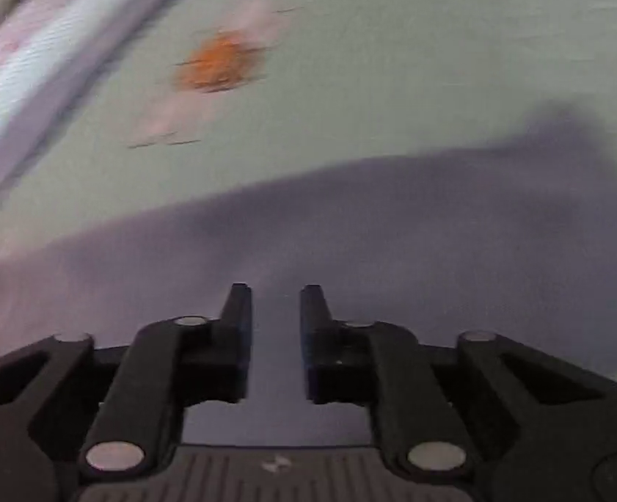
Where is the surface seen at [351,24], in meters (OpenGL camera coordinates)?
(0.024, 0.119, -0.271)

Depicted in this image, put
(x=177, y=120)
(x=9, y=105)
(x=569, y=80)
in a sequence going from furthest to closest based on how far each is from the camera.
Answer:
(x=9, y=105) > (x=177, y=120) > (x=569, y=80)

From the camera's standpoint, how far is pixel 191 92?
0.338 meters

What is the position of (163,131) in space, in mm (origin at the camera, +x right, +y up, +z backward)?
(-91, 73, -328)

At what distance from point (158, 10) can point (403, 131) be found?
380 millimetres

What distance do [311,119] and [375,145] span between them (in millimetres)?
47

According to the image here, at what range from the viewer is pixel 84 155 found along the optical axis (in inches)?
15.34

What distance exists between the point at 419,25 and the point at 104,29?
1.560 feet

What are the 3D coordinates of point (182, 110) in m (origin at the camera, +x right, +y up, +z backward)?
(-0.080, 0.088, -0.331)

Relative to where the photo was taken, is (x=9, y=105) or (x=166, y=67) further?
(x=9, y=105)

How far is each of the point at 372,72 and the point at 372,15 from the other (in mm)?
46

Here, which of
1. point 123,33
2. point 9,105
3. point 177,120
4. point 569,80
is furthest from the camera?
point 9,105

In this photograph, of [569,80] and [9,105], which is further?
[9,105]

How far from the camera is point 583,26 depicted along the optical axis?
0.589ft

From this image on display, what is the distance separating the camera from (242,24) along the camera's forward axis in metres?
0.350

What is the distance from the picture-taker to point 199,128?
305mm

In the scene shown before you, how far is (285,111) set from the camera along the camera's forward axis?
0.863 ft

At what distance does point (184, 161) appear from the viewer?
0.969 feet

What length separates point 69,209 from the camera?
1.163 feet

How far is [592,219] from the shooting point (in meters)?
0.146

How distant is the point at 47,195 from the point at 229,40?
7.40 inches

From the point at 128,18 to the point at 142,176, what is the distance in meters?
0.319
